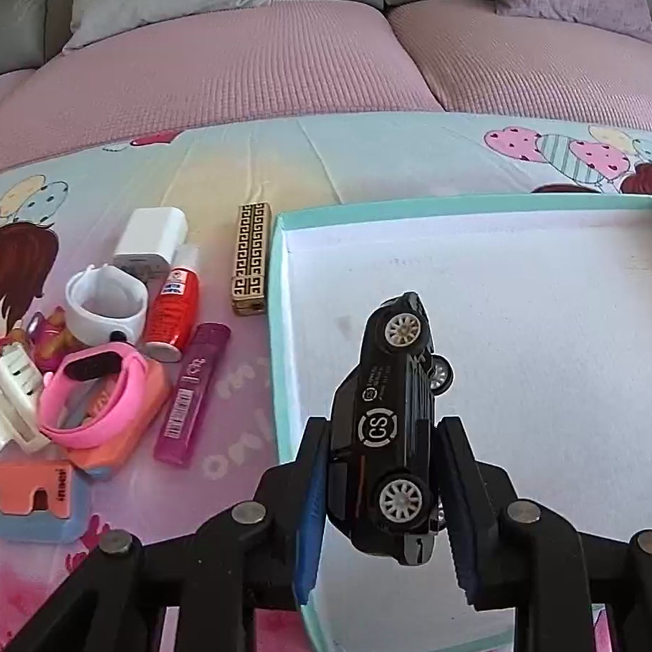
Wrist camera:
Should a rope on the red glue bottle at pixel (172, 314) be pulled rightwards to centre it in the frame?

Yes

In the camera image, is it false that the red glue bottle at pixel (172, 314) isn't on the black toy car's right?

No

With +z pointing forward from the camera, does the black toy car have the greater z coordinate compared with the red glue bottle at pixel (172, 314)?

No

